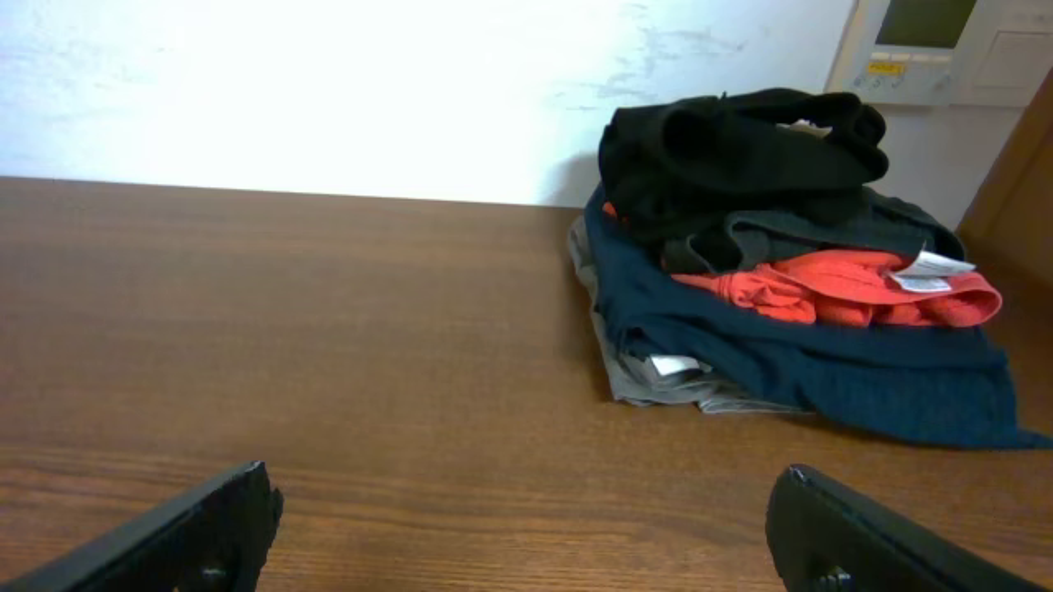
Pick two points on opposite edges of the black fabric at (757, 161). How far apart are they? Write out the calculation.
Actual span ≈ 20.4 cm
Edges: (605, 182), (875, 146)
Span in the image = √((875 - 605)² + (182 - 146)²) = 272 px
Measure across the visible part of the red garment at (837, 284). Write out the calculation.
Actual span ≈ 4.9 cm
Edges: (835, 323), (839, 251)
Span in the image = √((839 - 835)² + (323 - 251)²) = 72 px
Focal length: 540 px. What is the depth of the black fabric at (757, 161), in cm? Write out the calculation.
Distance = focal length × actual span / span in the image = 540 × 20.4 / 272 = 40.5 cm
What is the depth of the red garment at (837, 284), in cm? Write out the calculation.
Distance = focal length × actual span / span in the image = 540 × 4.9 / 72 = 36.8 cm
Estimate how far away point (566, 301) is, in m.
0.45
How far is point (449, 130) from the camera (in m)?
0.58
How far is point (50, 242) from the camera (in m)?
0.49
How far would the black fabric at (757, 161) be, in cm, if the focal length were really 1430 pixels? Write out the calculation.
Distance = focal length × actual span / span in the image = 1430 × 20.4 / 272 = 107.2 cm
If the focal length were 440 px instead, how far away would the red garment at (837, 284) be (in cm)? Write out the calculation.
Distance = focal length × actual span / span in the image = 440 × 4.9 / 72 = 29.9 cm
